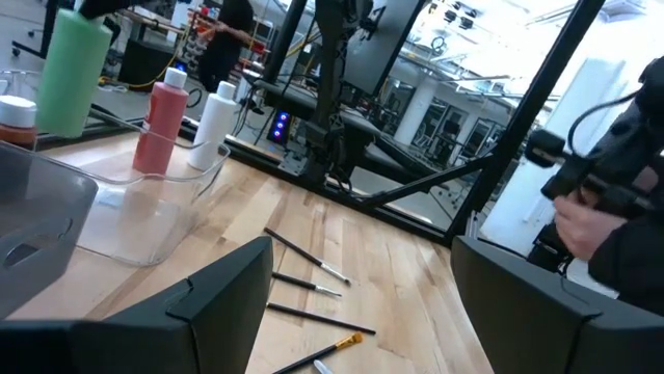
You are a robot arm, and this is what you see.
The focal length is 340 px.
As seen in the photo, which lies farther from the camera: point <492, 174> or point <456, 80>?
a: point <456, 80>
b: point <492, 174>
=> a
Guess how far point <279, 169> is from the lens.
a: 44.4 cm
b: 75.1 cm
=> b
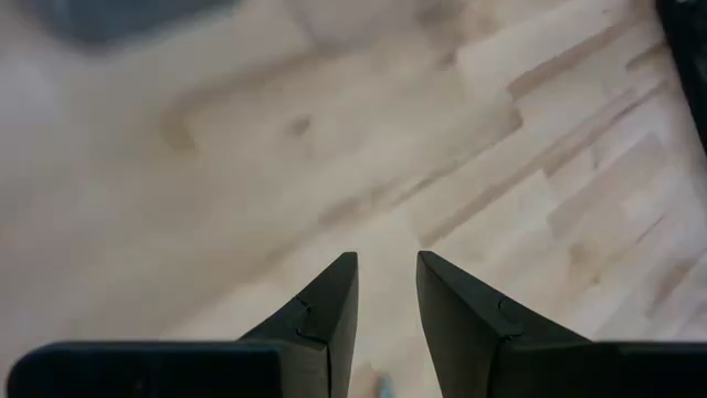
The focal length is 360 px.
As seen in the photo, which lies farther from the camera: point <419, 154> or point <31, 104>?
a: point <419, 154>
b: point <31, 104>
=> a
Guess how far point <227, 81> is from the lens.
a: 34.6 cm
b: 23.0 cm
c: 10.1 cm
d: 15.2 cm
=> b
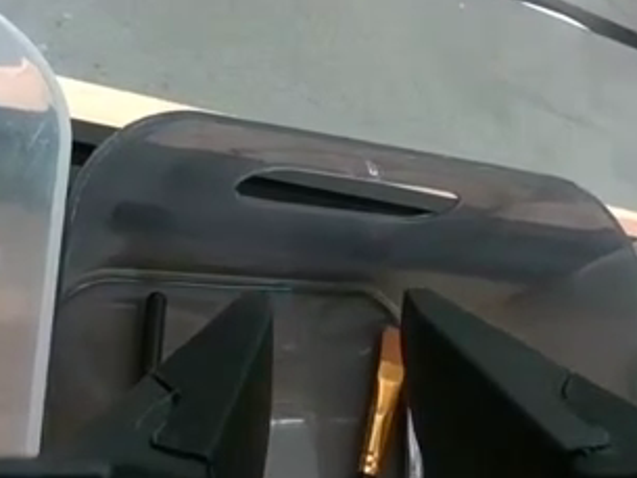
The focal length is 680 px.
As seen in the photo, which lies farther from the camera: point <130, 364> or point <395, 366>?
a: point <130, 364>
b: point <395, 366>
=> b
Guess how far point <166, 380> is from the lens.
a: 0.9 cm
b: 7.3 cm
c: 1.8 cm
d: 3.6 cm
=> b
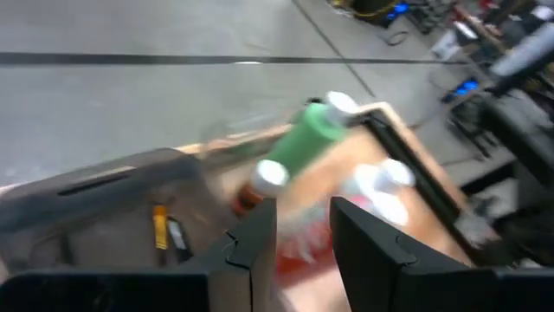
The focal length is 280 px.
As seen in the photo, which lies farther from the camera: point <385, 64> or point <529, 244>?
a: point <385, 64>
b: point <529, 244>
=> a
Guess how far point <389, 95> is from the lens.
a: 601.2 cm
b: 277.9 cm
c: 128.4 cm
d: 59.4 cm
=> b
